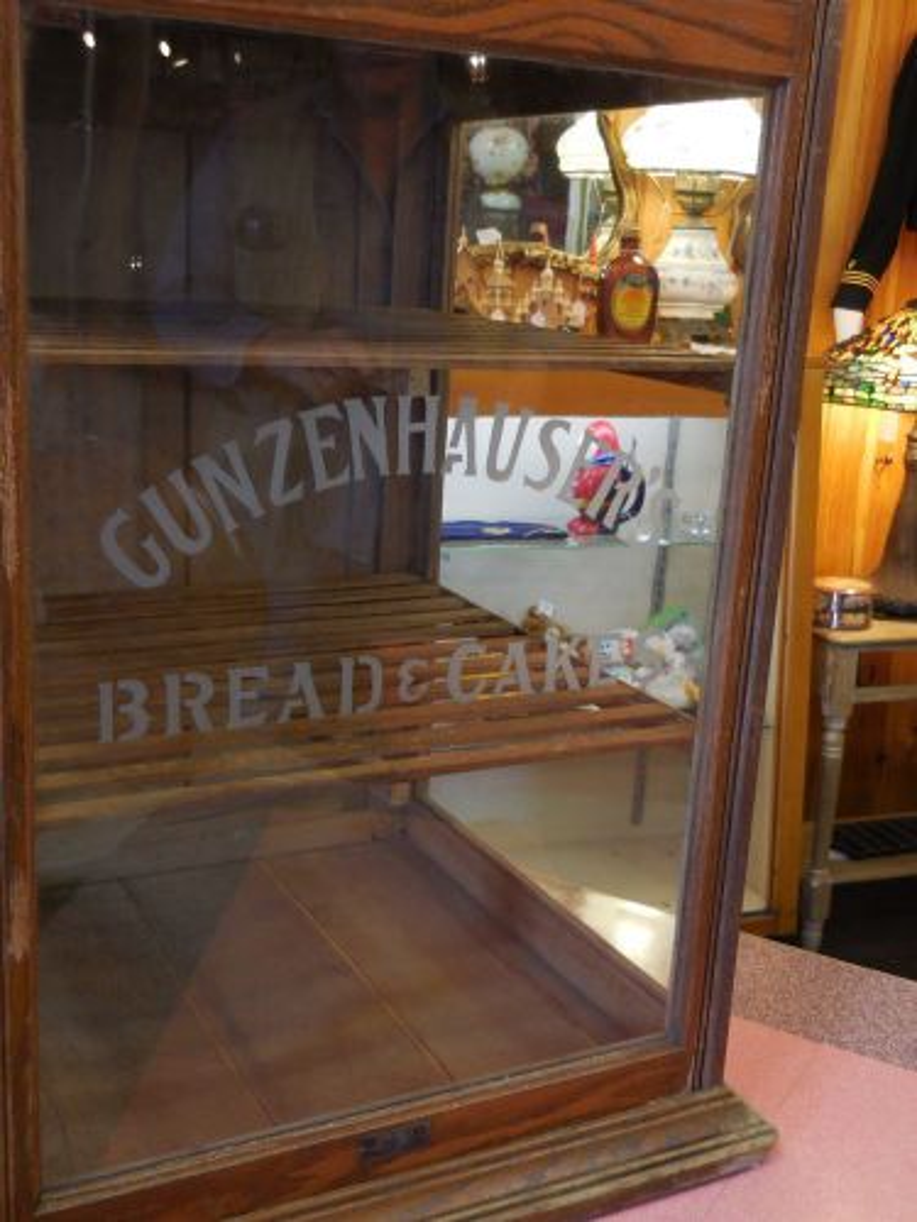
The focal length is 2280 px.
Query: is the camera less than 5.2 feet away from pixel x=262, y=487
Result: no
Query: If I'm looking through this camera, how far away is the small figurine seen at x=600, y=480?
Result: ~11.2 feet
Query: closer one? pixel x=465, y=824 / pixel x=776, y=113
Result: pixel x=776, y=113
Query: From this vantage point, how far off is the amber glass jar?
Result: ~11.1 feet
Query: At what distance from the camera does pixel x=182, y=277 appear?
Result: ~10.6 feet
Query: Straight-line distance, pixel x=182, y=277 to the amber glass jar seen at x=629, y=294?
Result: ~2.2 feet
